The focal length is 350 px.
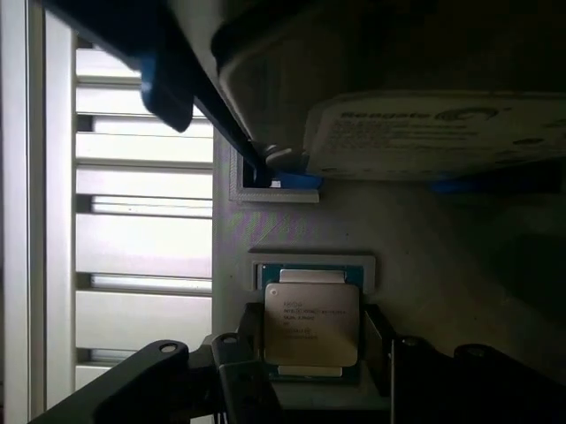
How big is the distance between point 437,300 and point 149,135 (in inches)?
6.31

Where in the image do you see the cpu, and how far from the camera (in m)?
(311, 321), 0.146 m

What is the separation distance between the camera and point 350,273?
0.508 ft

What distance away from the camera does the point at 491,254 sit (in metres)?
0.162

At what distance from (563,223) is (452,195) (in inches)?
2.10

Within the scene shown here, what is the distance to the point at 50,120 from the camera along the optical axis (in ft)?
0.563

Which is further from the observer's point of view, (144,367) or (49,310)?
(49,310)

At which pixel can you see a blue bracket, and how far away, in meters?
(168, 85), 0.038 meters

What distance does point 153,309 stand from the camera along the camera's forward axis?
17.6cm

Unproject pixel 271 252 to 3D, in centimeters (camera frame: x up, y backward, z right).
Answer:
(-1.7, -16.1, -0.5)

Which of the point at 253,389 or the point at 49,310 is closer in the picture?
the point at 253,389

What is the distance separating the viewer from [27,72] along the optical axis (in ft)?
0.555

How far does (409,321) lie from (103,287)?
15.5 centimetres

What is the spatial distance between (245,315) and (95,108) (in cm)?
12.5

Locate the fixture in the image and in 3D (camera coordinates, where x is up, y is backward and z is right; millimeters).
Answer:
[311, 260], at (-20, -156, 13)

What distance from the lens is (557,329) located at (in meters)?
0.162

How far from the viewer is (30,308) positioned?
0.176m

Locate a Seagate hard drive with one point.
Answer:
[424,133]

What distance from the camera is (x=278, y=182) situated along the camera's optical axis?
16.0cm

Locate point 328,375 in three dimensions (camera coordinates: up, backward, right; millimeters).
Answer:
(-70, -153, 20)

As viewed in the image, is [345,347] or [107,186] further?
[107,186]
